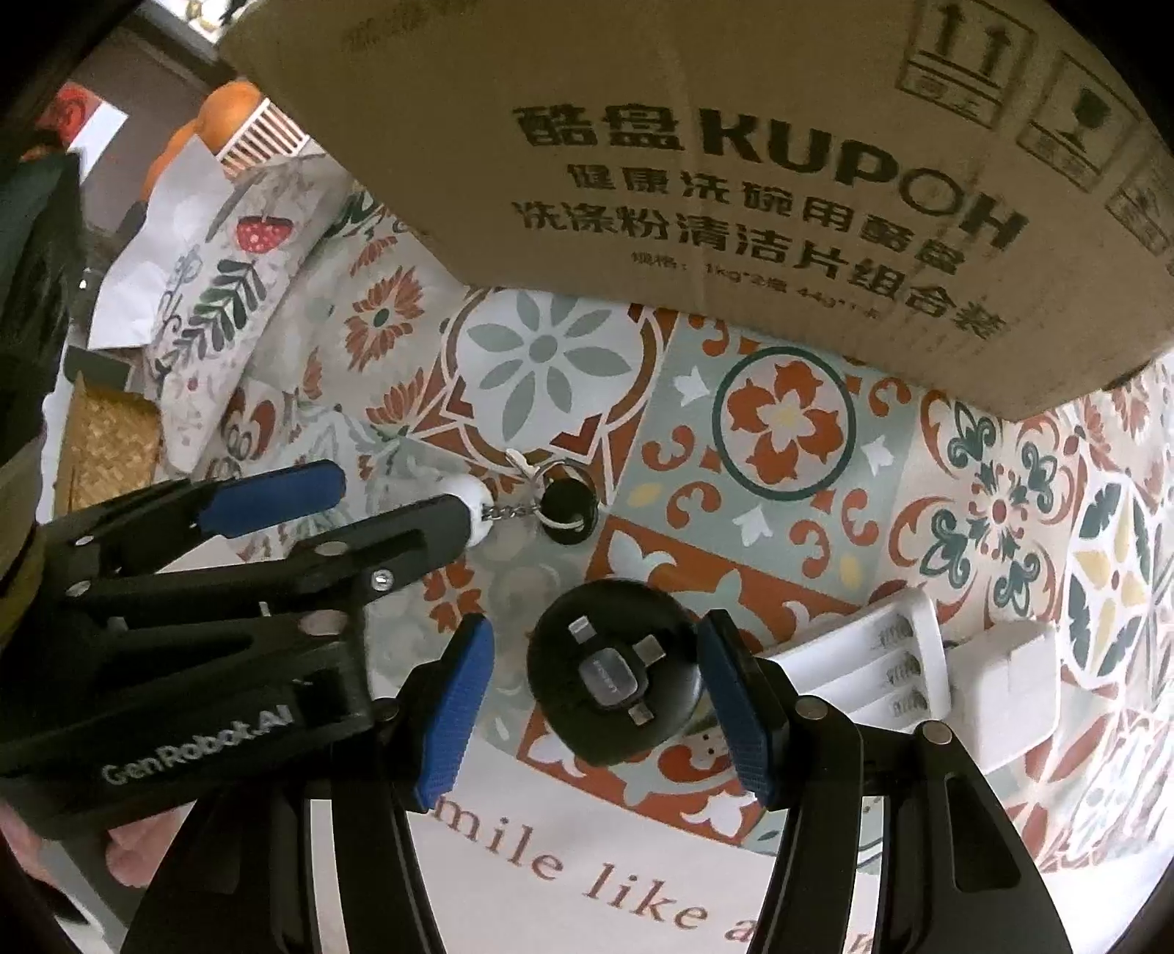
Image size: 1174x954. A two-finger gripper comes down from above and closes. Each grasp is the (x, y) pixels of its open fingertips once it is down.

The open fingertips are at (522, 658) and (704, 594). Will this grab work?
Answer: Yes

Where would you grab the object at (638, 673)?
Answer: [[530, 589], [715, 728]]

